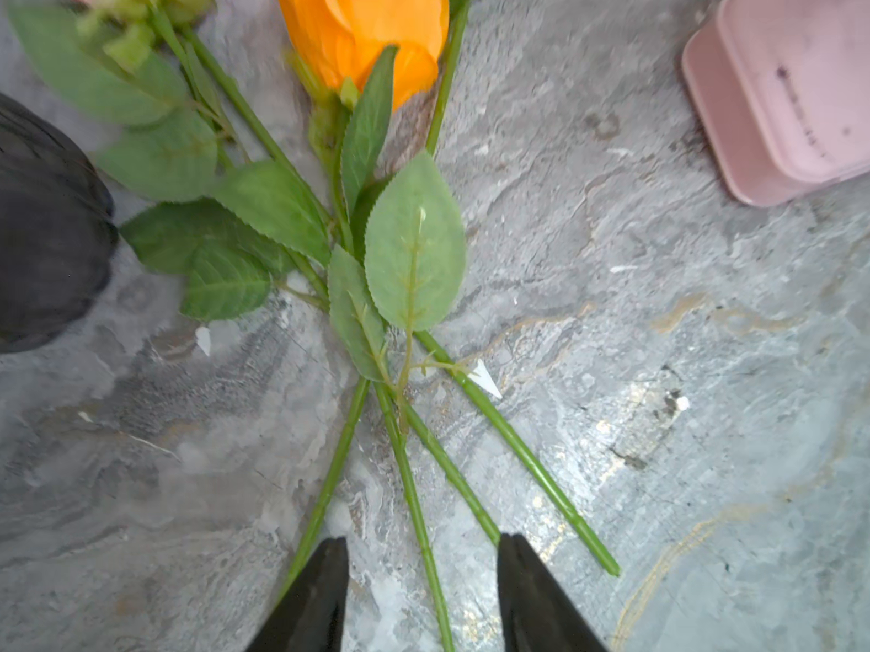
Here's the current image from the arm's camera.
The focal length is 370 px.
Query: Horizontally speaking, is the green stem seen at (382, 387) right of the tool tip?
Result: No
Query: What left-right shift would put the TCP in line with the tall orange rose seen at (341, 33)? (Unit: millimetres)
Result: Left: 27 mm
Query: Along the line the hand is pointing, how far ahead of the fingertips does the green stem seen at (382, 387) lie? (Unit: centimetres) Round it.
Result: Approx. 8 cm
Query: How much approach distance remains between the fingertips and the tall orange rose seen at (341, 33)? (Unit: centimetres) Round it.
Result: Approx. 9 cm
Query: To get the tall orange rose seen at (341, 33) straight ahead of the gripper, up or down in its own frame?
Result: Up
